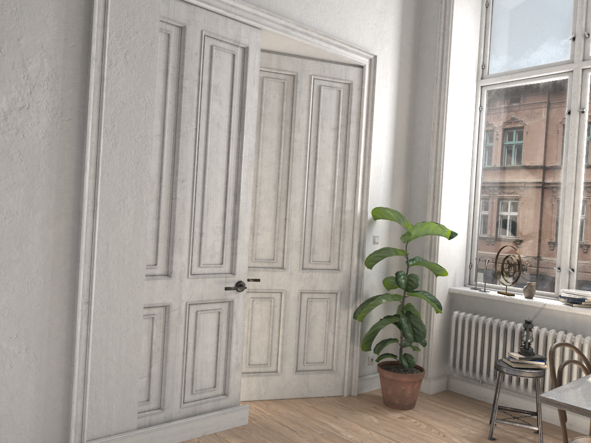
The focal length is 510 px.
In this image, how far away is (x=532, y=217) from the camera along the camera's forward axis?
14.6 ft

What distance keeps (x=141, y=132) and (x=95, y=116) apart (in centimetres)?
28

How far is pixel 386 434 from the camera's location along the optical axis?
3629mm

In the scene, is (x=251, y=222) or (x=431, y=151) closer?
(x=251, y=222)

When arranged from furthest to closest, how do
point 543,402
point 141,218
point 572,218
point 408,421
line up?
point 572,218 > point 408,421 > point 141,218 > point 543,402

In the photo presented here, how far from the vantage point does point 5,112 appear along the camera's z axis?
2.59 m

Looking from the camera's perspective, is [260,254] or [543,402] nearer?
[543,402]

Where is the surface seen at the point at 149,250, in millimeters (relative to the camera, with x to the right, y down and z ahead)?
(-906, 150, 3181)

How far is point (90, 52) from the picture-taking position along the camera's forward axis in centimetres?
282

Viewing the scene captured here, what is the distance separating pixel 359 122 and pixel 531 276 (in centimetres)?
200

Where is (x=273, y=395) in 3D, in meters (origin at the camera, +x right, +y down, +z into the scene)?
(-0.18, 1.39, 4.18)

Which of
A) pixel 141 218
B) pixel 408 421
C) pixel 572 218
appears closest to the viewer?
pixel 141 218

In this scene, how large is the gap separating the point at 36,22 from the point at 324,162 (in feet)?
7.64

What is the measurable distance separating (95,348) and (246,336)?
4.61ft

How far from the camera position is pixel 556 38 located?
435 cm

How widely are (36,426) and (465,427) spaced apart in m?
2.92

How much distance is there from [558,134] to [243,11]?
109 inches

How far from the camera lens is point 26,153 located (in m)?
2.66

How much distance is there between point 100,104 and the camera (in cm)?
289

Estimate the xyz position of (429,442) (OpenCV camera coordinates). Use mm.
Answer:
(920, 1494, 3525)

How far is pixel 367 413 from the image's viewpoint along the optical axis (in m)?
4.01

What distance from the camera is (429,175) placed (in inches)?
183
